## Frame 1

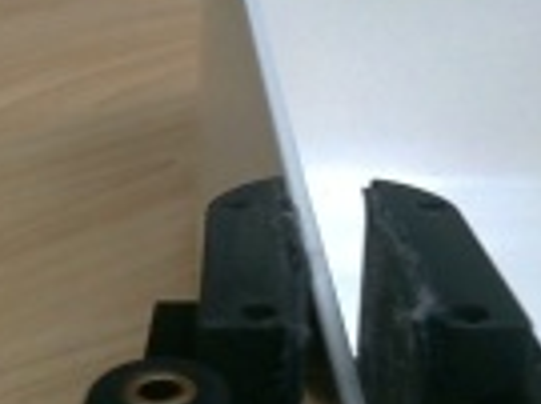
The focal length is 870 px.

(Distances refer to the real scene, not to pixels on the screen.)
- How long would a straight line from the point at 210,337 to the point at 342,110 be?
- 9.4 in.
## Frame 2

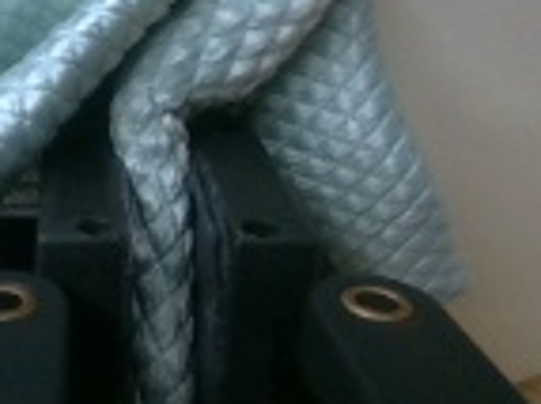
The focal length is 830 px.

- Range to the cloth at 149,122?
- 3.6 in.
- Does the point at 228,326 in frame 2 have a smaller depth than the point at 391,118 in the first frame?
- Yes.
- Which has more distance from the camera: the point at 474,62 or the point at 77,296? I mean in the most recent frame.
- The point at 474,62.
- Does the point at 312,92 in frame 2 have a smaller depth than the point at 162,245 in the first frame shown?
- Yes.
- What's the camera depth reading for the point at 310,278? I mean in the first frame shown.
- 3.6 in.
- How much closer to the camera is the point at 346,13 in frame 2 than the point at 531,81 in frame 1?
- 8.4 in.
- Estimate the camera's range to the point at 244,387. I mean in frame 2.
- 3.2 in.
